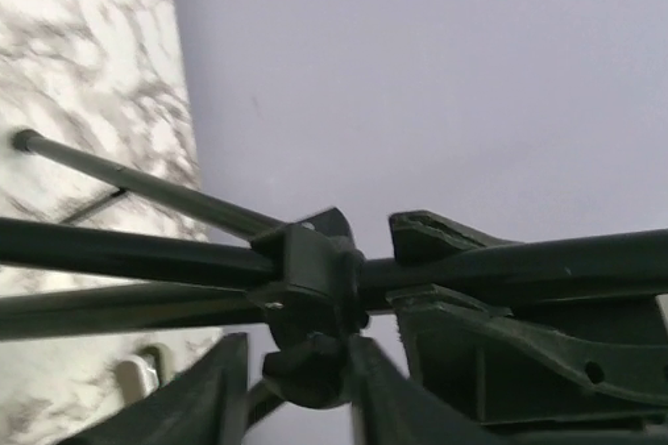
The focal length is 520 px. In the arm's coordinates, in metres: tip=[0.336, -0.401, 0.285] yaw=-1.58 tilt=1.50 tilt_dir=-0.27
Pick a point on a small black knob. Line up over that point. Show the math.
Small black knob: at (306, 364)
Spot straight below the gripper: (298, 347)
Offset right in the image ≈ -0.003 m
Offset up in the image ≈ -0.006 m
Image right, in the arm's axes = (cos(yaw), sin(yaw)) = (cos(-1.58), sin(-1.58)) = (-0.009, -1.000)
Image up, in the arm's axes = (-sin(yaw), cos(yaw)) = (1.000, -0.009)
Move = offset right × image right + offset up × image up = -0.003 × (-0.009, -1.000) + (-0.006) × (1.000, -0.009) = (-0.006, 0.003) m
Goal = tip + move = (0.336, -0.401) + (-0.006, 0.003) = (0.330, -0.398) m
Distance to move = √((-0.006)² + 0.003²) = 0.007 m
Lined up before the move (within 0.02 m)? 0.007 < 0.02, so yes
